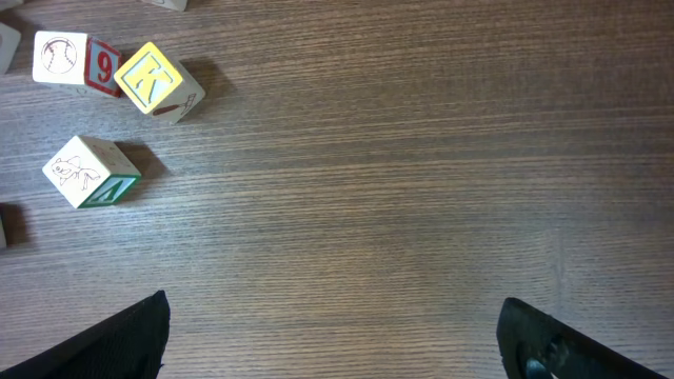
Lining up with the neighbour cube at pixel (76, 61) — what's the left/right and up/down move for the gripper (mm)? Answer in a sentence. Shift 145 millimeters left and 57 millimeters up.
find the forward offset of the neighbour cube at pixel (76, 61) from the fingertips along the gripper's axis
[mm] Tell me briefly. About 130 millimeters along the axis.
